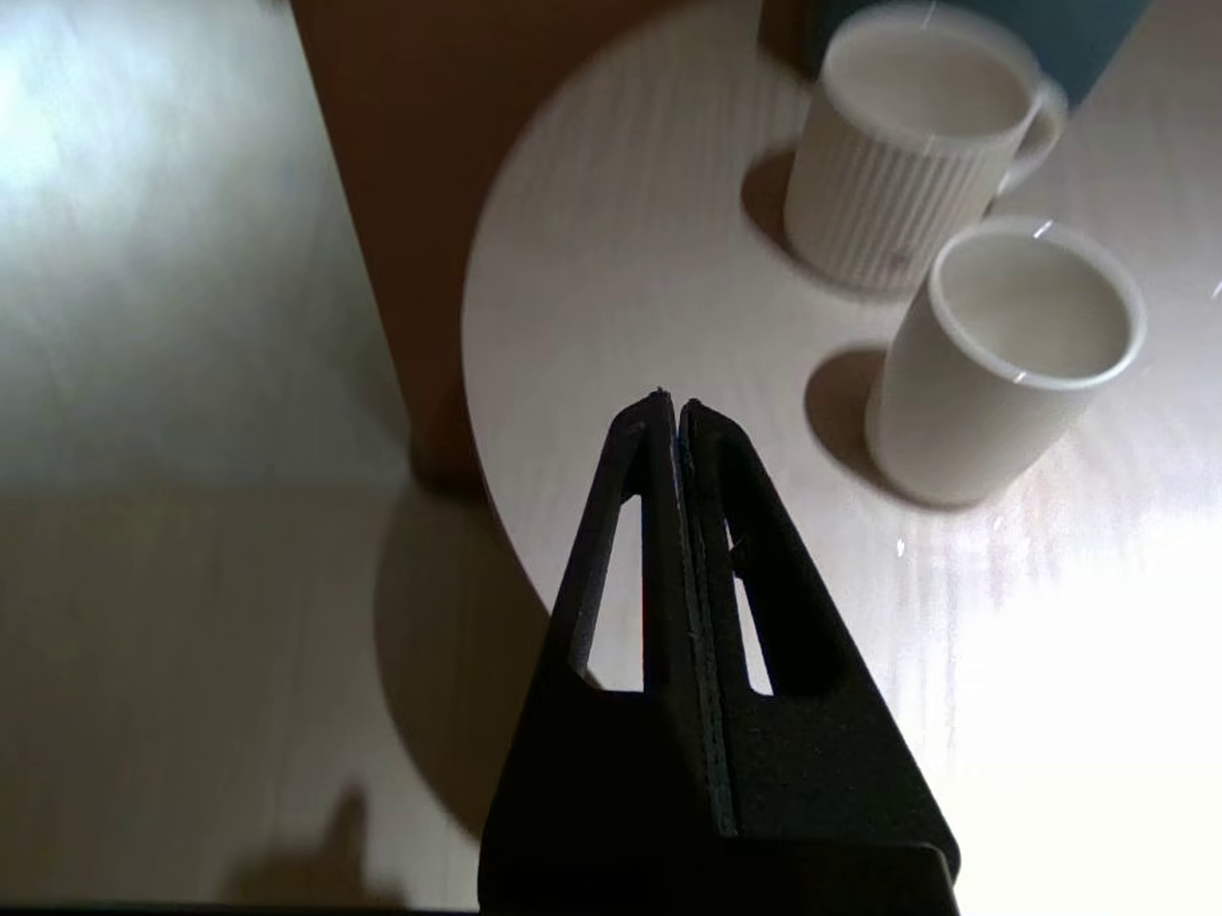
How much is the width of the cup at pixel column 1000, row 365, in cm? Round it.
7 cm
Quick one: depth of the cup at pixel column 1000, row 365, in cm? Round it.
30 cm
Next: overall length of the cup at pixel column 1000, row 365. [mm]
116 mm
